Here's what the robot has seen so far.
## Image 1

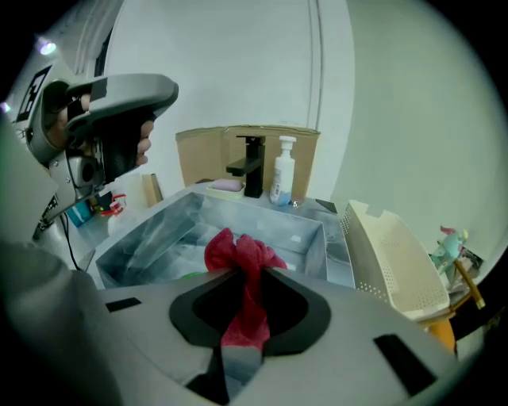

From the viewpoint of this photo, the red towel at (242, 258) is 10 cm away.
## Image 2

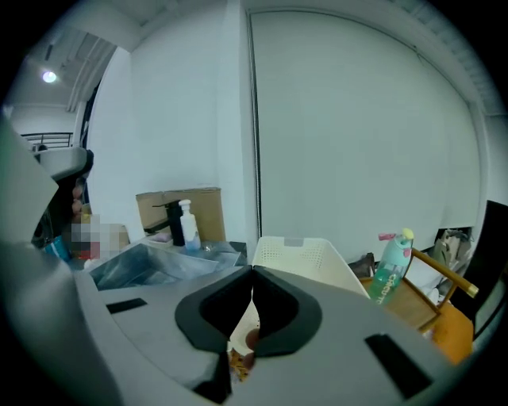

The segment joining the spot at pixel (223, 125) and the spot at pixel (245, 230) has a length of 40 cm.
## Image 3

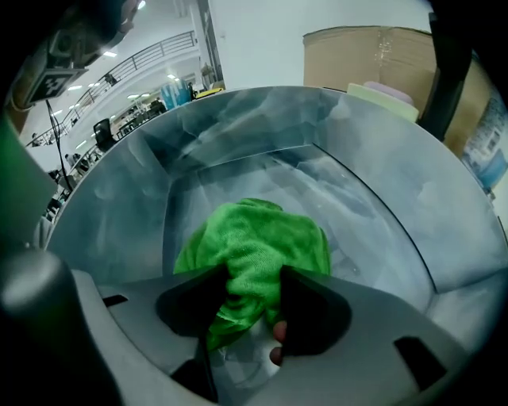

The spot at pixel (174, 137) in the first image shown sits 50 cm from the camera.
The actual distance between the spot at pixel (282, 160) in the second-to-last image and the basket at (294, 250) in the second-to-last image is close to 43 cm.
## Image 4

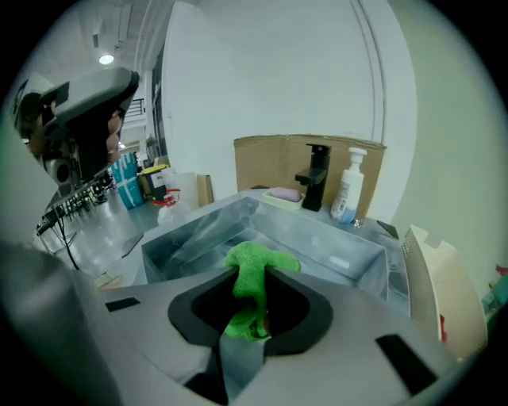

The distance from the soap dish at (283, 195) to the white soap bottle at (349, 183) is 18 cm.
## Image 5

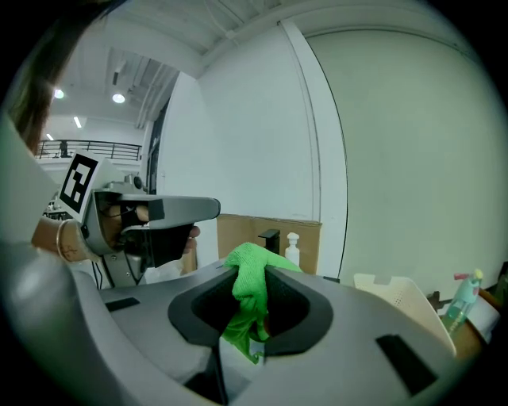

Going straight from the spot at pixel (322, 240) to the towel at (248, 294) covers 42 cm.
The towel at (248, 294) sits 8 cm from the camera.
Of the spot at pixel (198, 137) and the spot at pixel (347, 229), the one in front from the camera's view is the spot at pixel (347, 229).
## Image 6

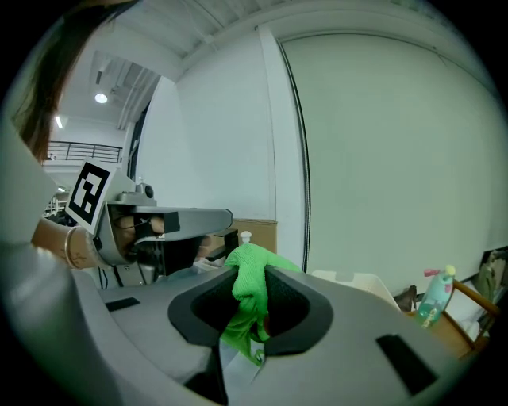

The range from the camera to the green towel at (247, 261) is 10 cm.
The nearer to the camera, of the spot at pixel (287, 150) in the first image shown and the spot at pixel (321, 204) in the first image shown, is the spot at pixel (287, 150) in the first image shown.
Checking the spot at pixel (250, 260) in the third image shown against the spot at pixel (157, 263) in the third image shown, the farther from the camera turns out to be the spot at pixel (157, 263) in the third image shown.
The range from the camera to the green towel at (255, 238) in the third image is 11 cm.
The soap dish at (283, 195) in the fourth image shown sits 35 cm from the camera.
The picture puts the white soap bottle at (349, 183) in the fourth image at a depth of 21 cm.
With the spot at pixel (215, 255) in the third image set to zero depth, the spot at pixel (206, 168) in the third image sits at 13 cm.
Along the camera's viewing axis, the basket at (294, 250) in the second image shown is 42 cm out.
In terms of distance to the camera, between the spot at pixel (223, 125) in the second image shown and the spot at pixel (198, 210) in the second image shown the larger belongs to the spot at pixel (198, 210) in the second image shown.
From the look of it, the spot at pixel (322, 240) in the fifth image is 41 cm from the camera.
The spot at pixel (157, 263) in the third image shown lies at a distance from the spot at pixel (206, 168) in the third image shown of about 19 cm.
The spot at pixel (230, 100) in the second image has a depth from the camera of 35 cm.
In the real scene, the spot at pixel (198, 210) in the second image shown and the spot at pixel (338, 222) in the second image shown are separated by 71 cm, point to point.
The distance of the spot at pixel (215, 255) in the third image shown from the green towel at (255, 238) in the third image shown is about 4 cm.
